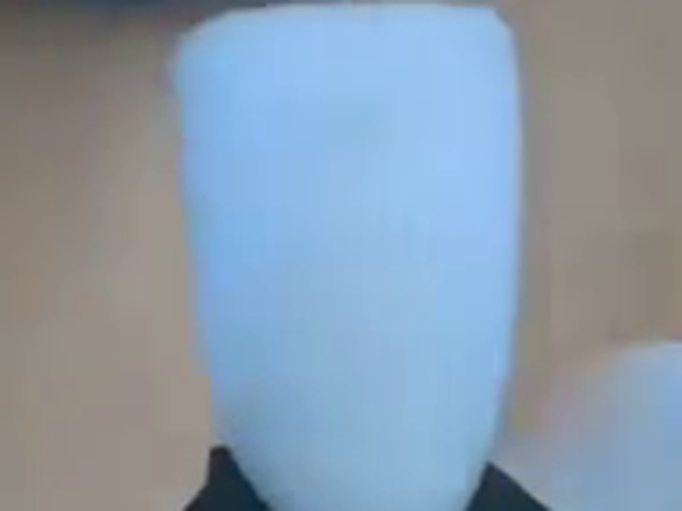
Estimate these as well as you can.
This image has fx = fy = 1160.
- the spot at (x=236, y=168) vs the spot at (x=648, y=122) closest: the spot at (x=236, y=168)
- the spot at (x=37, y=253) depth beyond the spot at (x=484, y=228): 28.6 cm
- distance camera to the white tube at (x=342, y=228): 9.1 cm
